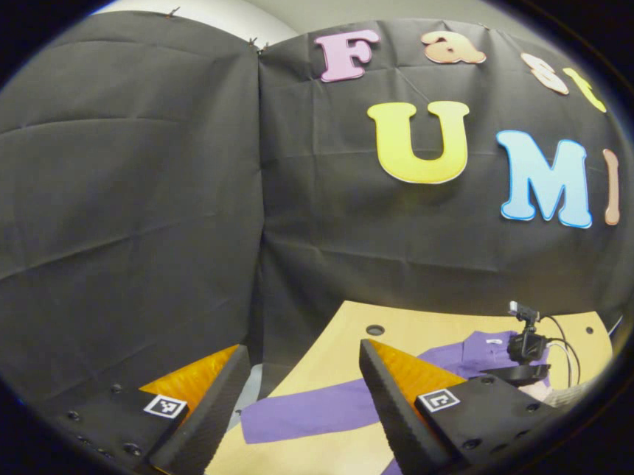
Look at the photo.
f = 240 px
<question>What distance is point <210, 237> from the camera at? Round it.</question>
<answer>85 cm</answer>
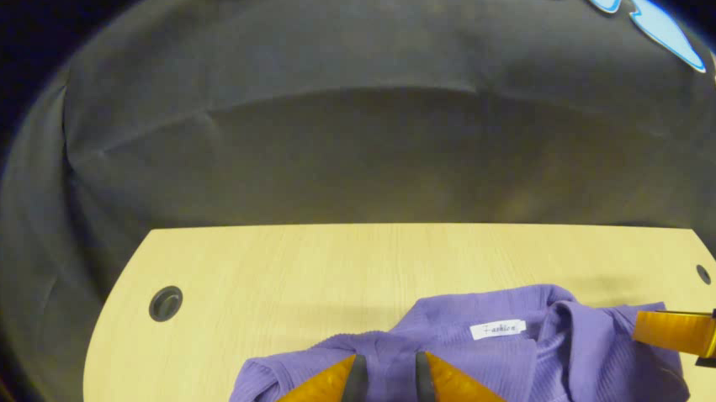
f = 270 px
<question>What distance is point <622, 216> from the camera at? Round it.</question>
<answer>31 cm</answer>
